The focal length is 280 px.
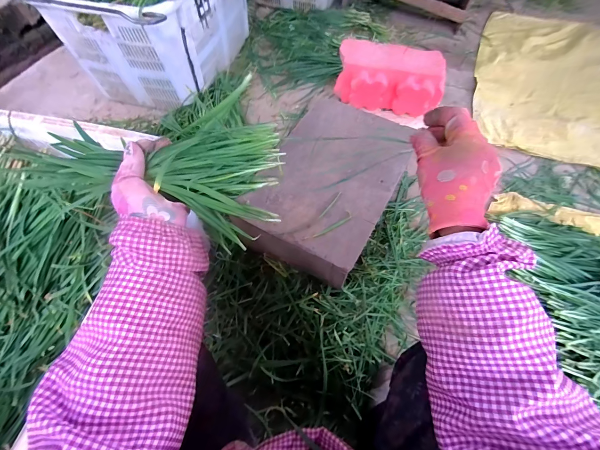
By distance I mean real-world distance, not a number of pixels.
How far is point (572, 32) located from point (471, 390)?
5.876 feet

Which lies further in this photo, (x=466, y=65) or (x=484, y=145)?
(x=466, y=65)

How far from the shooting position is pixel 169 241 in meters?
0.29

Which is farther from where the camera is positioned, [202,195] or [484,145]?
[202,195]

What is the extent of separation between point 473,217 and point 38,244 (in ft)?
2.17

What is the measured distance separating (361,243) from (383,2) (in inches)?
59.05

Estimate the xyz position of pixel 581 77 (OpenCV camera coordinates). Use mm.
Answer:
(1144, -597, 1121)

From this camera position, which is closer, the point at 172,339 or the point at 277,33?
the point at 172,339

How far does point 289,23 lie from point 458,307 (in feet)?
4.85

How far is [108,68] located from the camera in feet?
2.94

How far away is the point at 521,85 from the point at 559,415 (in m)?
1.33

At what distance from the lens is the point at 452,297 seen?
0.26 metres

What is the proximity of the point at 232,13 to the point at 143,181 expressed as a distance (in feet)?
3.53

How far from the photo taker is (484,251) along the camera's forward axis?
25.0cm

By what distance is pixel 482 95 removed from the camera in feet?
3.54

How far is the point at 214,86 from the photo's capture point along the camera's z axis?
1.02 metres

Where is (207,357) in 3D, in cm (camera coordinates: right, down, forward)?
(-12.2, 17.6, 36.7)

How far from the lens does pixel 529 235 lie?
70.8 cm

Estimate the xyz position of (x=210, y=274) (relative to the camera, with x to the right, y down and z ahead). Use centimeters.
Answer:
(-23.1, 12.7, 71.4)

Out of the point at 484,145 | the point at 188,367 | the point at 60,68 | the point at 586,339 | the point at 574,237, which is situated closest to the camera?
the point at 484,145

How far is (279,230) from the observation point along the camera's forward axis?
0.57 metres

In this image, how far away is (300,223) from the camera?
1.893 ft

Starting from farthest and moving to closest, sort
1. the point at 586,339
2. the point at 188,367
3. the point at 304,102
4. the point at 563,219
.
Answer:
the point at 304,102 → the point at 563,219 → the point at 586,339 → the point at 188,367
